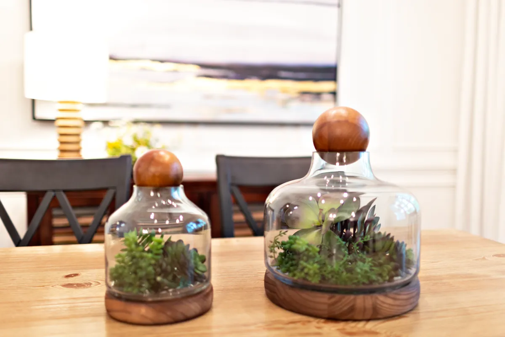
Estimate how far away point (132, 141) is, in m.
2.095
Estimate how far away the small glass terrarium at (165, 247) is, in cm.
56.0
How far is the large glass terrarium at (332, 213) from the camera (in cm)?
60.2
